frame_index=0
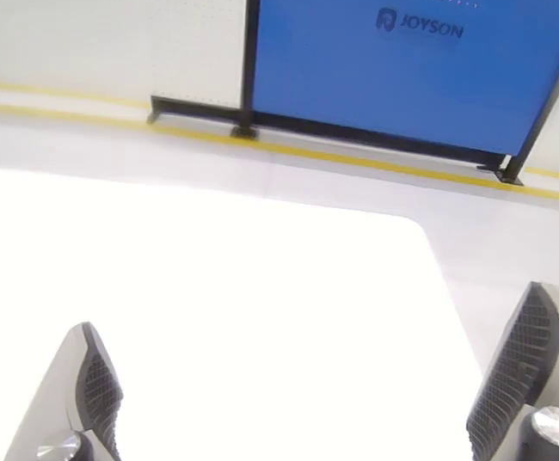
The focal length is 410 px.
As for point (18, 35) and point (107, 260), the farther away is point (18, 35).
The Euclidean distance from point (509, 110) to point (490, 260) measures 2.8 ft.
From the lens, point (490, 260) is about 5.1 ft away.
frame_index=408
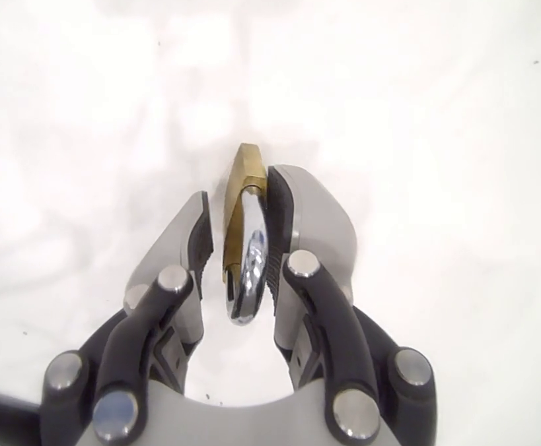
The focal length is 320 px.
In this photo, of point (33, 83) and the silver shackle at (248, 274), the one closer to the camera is the silver shackle at (248, 274).
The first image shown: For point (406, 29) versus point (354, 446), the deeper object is point (406, 29).
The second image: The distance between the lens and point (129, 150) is 0.4 ft.
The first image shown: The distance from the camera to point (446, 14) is 5.9 ft.
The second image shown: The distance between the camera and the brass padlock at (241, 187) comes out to 0.3 ft.
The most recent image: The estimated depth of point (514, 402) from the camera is 0.8 ft.
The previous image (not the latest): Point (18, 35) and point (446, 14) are 6.2 ft apart.
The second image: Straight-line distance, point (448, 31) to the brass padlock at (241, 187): 0.3 ft.
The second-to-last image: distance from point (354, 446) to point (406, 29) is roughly 6.3 ft
